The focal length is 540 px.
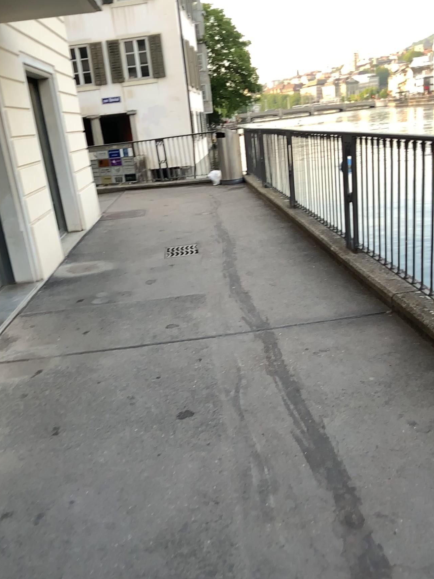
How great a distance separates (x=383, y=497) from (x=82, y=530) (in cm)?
110

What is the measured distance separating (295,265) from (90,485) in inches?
122

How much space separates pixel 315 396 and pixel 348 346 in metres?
0.61

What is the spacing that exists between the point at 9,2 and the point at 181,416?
377 cm

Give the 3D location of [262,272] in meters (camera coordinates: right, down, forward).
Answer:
(0.40, -0.15, 4.77)

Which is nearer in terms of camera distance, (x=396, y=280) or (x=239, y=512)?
(x=239, y=512)

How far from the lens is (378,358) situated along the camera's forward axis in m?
2.98

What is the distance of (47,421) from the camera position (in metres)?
2.73

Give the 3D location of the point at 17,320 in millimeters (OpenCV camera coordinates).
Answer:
(-1579, 247, 4253)

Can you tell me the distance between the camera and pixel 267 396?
274 centimetres

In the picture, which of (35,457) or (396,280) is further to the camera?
(396,280)

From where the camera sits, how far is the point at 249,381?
292cm

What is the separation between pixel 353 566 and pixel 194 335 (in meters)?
2.09

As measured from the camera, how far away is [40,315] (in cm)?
431

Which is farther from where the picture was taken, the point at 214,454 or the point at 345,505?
the point at 214,454

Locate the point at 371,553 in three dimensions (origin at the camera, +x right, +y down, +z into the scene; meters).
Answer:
(0.49, 0.84, 1.72)

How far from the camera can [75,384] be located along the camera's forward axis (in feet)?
10.2

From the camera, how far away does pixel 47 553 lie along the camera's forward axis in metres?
1.88

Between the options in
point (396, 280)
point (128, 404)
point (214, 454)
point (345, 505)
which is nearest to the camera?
point (345, 505)

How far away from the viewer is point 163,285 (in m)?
4.76

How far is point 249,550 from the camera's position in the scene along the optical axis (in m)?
1.79

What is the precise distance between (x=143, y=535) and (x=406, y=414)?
128 cm

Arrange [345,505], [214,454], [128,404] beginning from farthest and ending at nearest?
[128,404], [214,454], [345,505]
